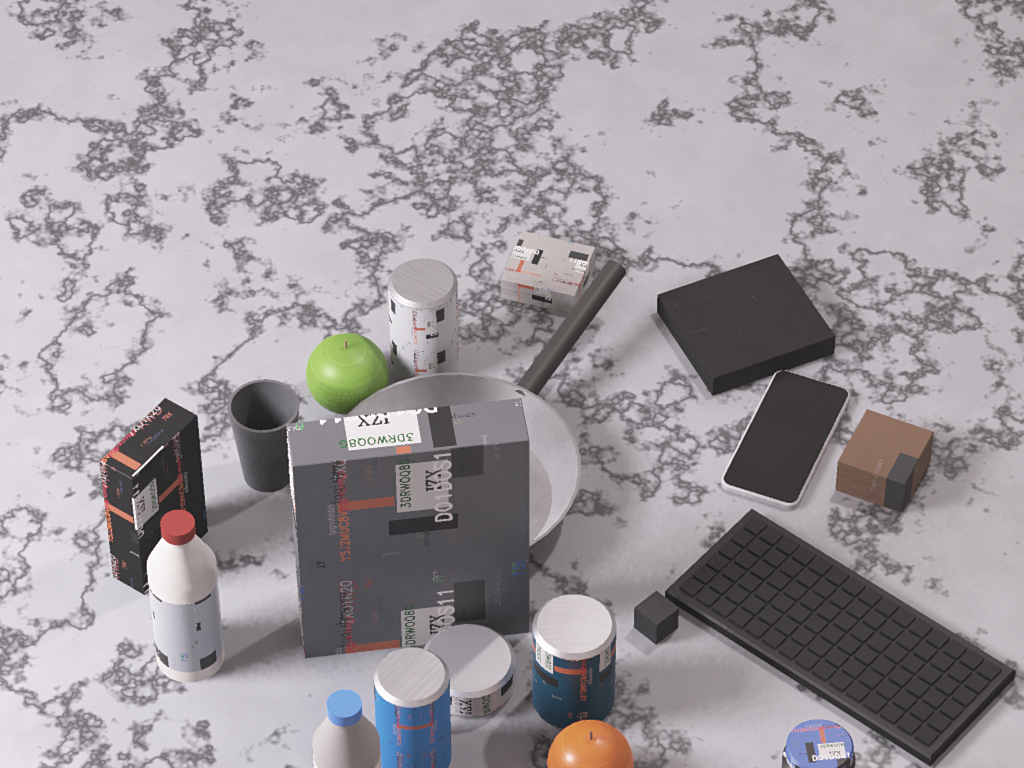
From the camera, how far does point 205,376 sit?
13.021 ft

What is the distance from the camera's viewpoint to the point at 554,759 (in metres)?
3.593

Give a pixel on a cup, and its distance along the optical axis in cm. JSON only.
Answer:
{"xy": [263, 431], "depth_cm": 379.2}

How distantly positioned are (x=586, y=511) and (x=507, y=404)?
29.5 centimetres

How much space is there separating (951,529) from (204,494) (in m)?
0.696

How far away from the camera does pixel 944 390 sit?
12.971ft

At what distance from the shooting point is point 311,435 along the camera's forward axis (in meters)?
3.561

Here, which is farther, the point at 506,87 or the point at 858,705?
the point at 506,87

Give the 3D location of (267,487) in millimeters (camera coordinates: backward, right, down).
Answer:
(-3863, -230, 97)

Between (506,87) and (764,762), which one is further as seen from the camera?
(506,87)

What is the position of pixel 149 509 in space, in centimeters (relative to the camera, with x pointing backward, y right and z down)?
(-371.8, -32.8, 11.3)

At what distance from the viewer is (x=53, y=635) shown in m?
3.754

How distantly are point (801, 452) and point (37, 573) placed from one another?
72.6cm

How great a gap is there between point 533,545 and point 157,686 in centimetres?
36.9

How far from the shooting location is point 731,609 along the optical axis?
3750 millimetres

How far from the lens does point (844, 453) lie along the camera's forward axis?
3.843 m

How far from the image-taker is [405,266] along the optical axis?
12.787 feet

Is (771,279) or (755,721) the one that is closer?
(755,721)
